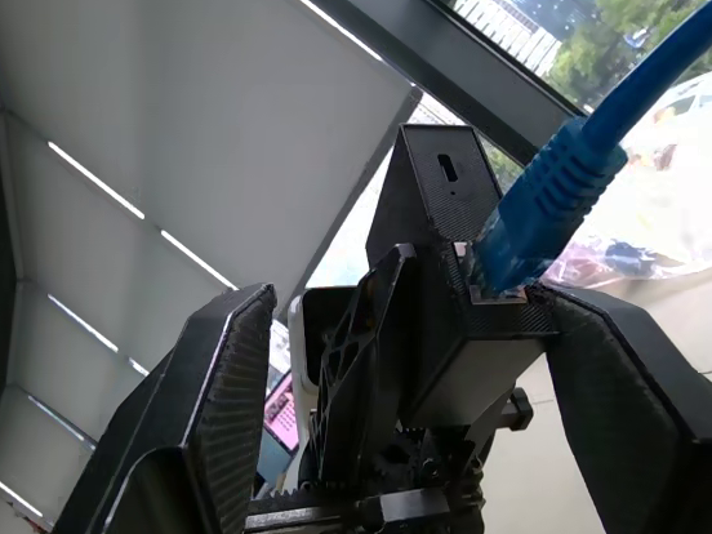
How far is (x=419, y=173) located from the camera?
10.9 centimetres

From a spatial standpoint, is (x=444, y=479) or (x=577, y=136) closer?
(x=577, y=136)

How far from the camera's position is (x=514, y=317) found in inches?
3.50

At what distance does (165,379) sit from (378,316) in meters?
0.054

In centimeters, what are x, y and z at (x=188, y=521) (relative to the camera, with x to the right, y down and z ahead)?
(-2.1, 3.1, 6.2)

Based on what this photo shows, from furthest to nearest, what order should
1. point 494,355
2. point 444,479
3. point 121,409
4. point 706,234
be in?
point 706,234
point 444,479
point 494,355
point 121,409

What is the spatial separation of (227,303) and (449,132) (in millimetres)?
66

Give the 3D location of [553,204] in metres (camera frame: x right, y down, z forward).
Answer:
(0.028, -0.009, 0.071)

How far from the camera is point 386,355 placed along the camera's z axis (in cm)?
11.2

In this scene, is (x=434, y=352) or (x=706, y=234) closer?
(x=434, y=352)

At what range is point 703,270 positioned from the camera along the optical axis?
1.384ft

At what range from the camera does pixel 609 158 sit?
0.238 feet

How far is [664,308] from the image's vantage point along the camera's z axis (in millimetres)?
439

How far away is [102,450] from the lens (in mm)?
60

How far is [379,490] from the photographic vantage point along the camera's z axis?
135 mm

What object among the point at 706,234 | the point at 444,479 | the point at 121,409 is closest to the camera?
the point at 121,409

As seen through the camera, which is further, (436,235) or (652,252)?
(652,252)

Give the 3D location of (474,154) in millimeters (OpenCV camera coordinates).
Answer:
(27, -26, 115)

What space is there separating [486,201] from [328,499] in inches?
3.46

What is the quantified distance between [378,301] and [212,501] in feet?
0.196

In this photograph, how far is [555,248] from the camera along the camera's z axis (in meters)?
0.078
